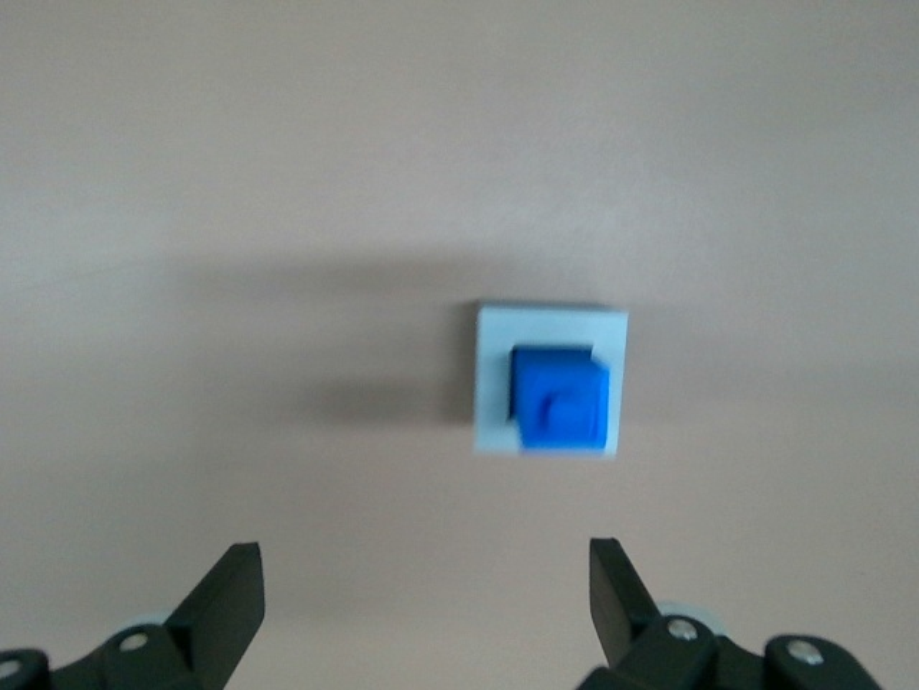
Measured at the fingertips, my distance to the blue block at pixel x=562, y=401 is 17.5 centimeters.
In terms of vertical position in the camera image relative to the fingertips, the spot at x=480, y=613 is further down.
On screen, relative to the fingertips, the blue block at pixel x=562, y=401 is higher.
